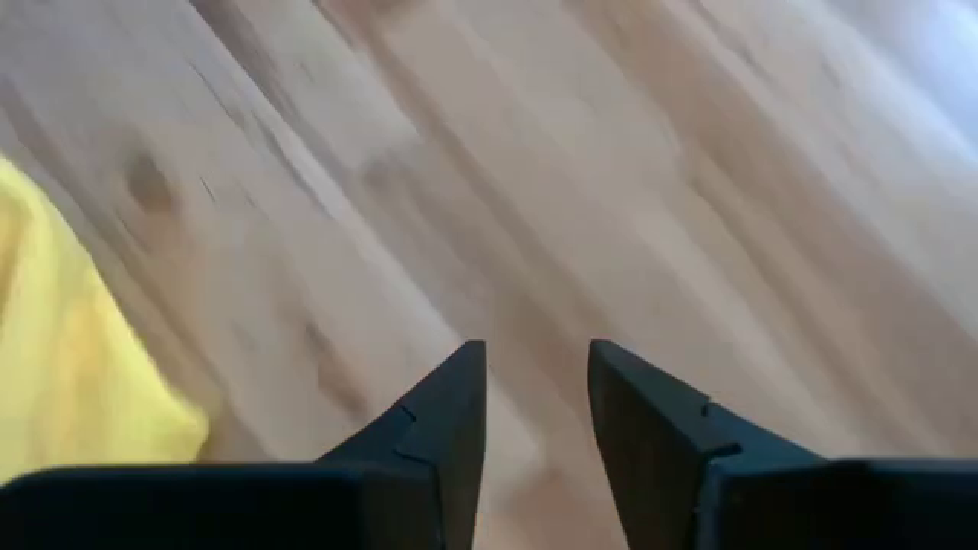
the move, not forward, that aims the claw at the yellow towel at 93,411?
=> 16.0 centimeters left / 5.4 centimeters down.
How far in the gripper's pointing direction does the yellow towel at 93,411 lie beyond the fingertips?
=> 5.7 centimeters.
